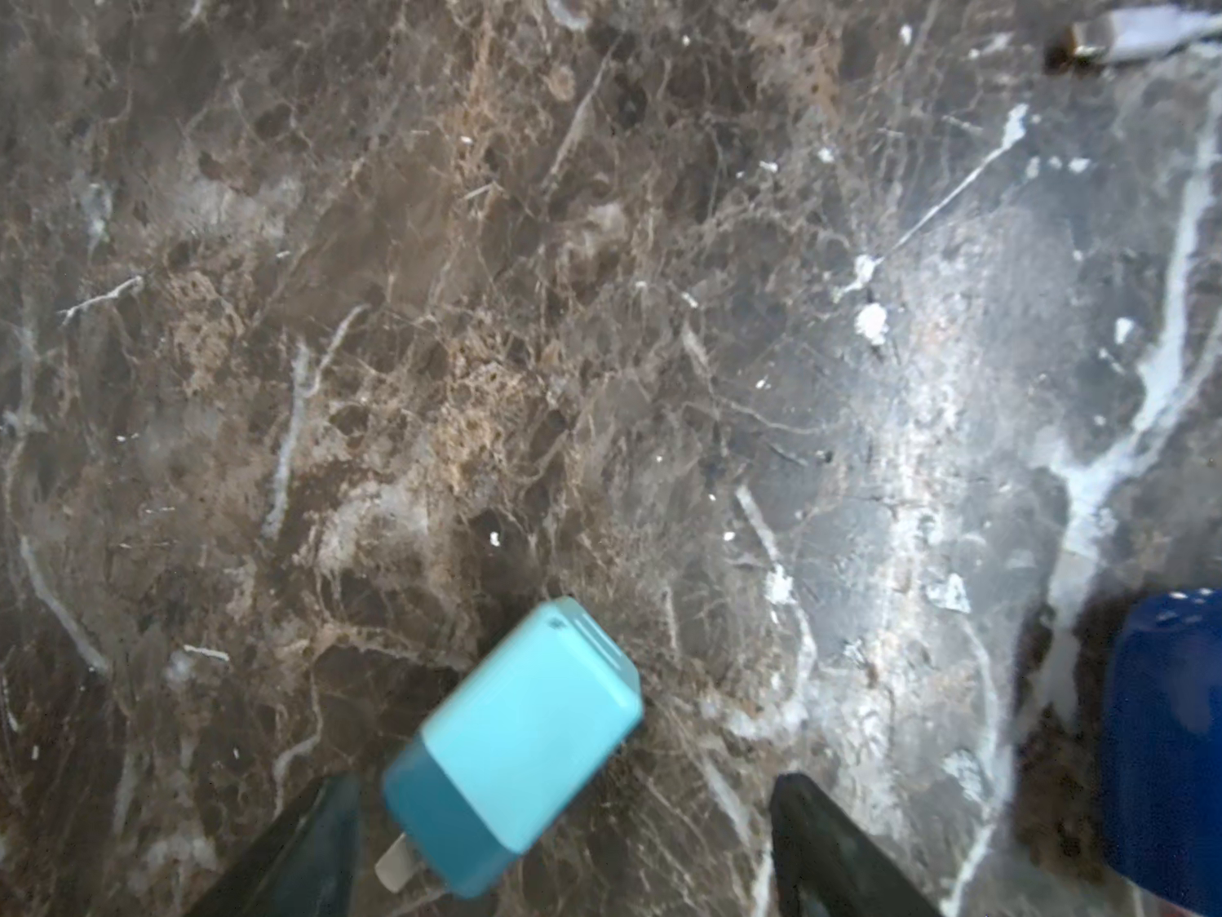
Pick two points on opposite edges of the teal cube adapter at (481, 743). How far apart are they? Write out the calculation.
Real size: about 2.7 cm
Edges: (439, 706), (559, 813)
Size in pixels = sqrt((559 - 439)^2 + (813 - 706)^2) = 161 px
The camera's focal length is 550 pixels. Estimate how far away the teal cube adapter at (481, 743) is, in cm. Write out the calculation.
Depth = focal length * real size / size in pixels = 550 * 2.7 / 161 = 9.2 cm
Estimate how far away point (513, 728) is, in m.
0.096
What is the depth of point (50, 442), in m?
0.147
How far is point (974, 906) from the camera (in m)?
0.127
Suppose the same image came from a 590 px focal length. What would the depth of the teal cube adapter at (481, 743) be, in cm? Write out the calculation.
Depth = focal length * real size / size in pixels = 590 * 2.7 / 161 = 9.9 cm
